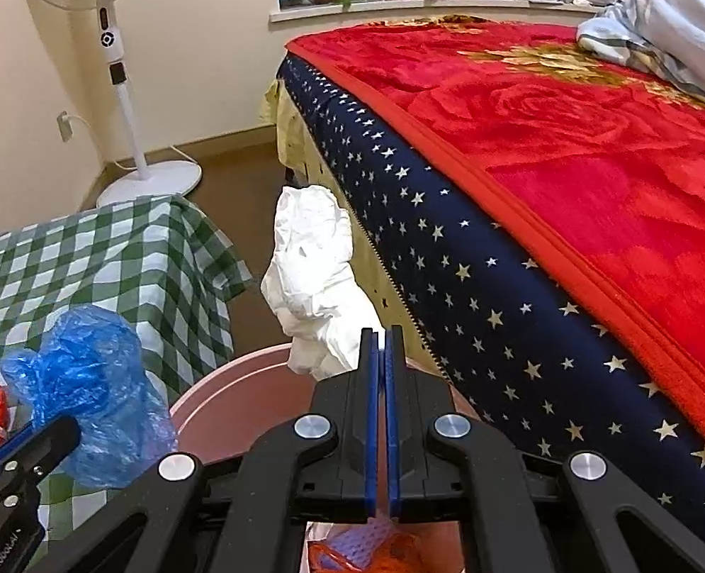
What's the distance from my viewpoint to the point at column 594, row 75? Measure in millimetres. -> around 497 mm
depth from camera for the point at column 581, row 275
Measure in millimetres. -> around 199 mm
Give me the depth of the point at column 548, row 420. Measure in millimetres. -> around 200 mm
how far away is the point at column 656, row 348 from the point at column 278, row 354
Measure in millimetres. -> around 283 mm
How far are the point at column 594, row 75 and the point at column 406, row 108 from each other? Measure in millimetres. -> around 325 mm
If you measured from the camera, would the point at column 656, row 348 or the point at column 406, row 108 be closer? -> the point at column 656, row 348
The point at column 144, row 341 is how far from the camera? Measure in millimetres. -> around 362 mm
